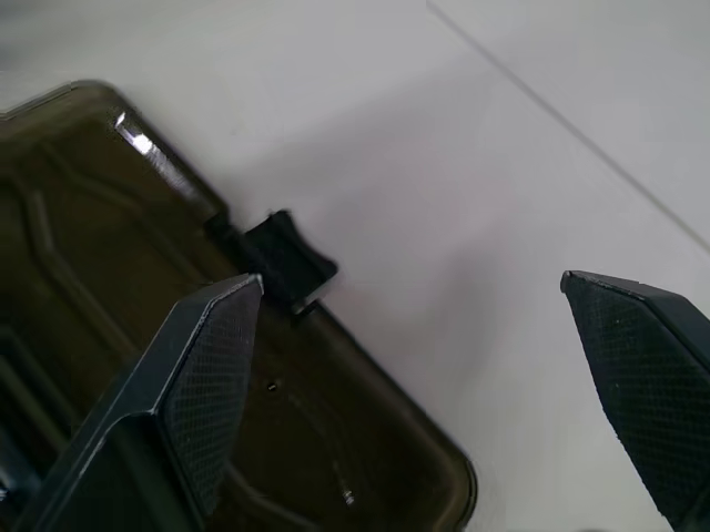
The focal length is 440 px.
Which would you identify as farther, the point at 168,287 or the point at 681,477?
the point at 168,287

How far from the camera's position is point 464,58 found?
24.2 cm

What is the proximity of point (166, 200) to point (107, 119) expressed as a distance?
0.047 m

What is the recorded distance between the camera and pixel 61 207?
0.530ft

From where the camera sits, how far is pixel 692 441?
0.062 meters

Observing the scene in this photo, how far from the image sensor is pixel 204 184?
174 mm

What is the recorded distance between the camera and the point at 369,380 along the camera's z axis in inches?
5.91

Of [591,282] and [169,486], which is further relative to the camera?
[591,282]

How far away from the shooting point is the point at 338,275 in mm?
167

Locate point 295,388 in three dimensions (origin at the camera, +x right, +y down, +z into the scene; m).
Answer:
(-0.018, 0.041, 0.145)

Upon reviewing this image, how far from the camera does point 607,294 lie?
0.278 feet

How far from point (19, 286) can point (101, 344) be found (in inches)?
1.42

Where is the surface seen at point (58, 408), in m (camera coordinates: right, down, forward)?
(-0.092, 0.045, 0.136)

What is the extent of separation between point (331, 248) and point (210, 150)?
0.066m

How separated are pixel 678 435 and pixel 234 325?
0.248 feet

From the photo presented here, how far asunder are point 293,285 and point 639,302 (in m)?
0.110

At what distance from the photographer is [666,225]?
21.7cm

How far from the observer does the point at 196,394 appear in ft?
0.217

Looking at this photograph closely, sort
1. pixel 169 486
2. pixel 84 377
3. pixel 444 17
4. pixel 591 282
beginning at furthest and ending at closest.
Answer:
pixel 444 17 → pixel 84 377 → pixel 591 282 → pixel 169 486

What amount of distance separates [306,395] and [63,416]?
0.249ft

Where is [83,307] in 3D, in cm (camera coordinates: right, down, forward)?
(-9.2, 1.5, 15.0)

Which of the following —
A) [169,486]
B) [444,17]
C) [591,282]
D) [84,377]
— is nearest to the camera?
[169,486]

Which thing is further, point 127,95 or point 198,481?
point 127,95
